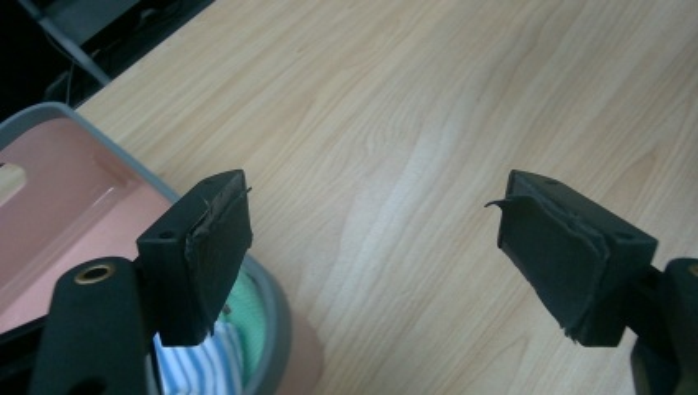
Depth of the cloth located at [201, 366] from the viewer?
19.0 centimeters.

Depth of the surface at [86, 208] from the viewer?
29.9 centimeters.

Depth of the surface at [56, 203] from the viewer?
28.2 centimeters.

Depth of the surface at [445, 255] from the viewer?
21.8 centimeters.

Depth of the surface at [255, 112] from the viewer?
32.4 centimeters.

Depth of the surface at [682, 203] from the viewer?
20.2 centimeters.

